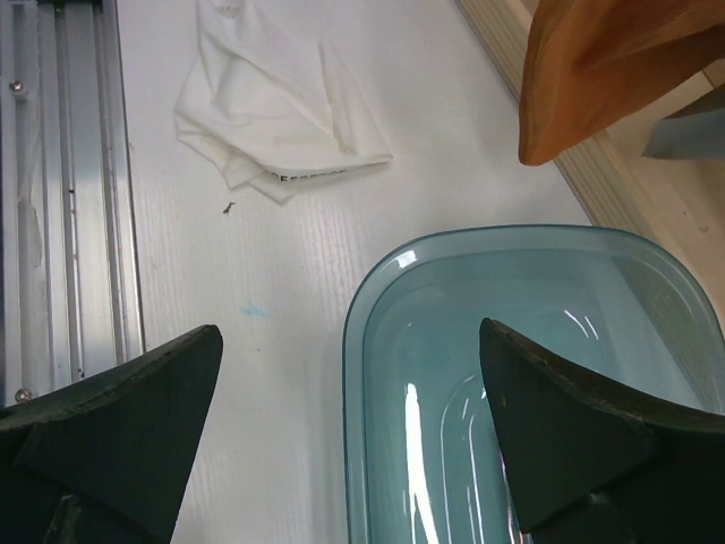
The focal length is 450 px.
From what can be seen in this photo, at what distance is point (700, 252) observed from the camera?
415 mm

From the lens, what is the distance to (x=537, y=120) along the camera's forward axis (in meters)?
0.271

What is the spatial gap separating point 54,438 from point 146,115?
36.1 centimetres

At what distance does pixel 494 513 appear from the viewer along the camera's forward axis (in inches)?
12.90

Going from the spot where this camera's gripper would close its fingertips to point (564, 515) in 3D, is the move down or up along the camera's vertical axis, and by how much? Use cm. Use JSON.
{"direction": "down", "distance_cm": 2.7}

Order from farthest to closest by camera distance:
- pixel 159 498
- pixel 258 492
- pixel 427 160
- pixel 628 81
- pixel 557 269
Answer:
pixel 427 160, pixel 557 269, pixel 258 492, pixel 628 81, pixel 159 498

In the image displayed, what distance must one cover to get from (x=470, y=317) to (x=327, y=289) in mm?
118

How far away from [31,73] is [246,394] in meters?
0.314

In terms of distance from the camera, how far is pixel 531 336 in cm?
36.9

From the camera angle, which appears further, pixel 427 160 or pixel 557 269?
pixel 427 160

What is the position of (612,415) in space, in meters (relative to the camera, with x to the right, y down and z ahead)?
(0.040, 0.022, 0.071)

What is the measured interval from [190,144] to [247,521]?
0.945ft

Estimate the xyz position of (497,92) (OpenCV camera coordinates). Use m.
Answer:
(0.129, -0.177, 0.432)

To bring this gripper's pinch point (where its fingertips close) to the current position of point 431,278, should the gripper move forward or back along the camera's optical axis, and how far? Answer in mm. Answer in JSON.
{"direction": "forward", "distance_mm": 178}

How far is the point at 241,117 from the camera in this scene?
1.188 ft

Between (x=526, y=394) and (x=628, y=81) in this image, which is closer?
(x=526, y=394)

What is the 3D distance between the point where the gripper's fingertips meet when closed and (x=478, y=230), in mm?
173

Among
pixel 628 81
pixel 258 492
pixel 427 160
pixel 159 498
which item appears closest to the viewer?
pixel 159 498

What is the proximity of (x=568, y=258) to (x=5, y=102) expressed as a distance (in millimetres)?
447

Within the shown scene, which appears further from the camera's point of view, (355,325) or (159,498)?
(355,325)

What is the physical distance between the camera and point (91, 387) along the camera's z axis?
92mm

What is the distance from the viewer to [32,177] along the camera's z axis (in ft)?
1.112

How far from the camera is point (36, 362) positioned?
306 millimetres

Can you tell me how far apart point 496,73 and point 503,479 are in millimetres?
369

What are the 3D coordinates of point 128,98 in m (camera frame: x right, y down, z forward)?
(-0.197, -0.147, 0.369)

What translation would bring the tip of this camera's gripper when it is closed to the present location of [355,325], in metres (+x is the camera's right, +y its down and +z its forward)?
(-0.001, 0.012, 0.124)

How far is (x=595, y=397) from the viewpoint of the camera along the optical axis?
0.270 ft
